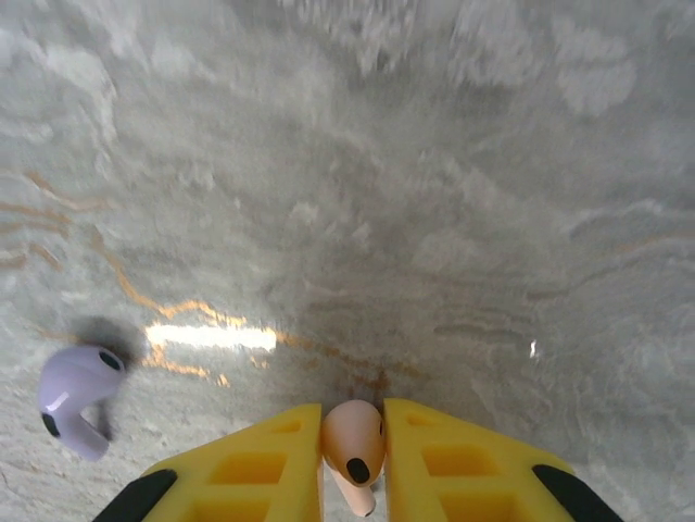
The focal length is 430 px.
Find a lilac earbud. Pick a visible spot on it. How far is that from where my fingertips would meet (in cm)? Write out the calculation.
Where the fingertips would meet: pixel (353, 422), depth ~ 9.3 cm
Lilac earbud: pixel (75, 398), depth ~ 9.0 cm
Forward = object depth - fingertip depth = 9.0 - 9.3 = -0.3 cm
Right of the fingertips ~ -6.0 cm
Down from the fingertips ~ -0.6 cm
Total distance = sqrt(forward**2 + right**2 + down**2) = sqrt((-0.3)**2 + (-6.0)**2 + (-0.6)**2) = 6.0 cm
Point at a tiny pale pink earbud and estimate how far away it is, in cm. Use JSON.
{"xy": [355, 444], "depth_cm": 8.5}
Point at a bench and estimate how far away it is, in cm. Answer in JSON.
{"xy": [434, 163], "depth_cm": 7.6}
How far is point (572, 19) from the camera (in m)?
0.07
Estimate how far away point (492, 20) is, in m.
0.07
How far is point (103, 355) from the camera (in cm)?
9.3
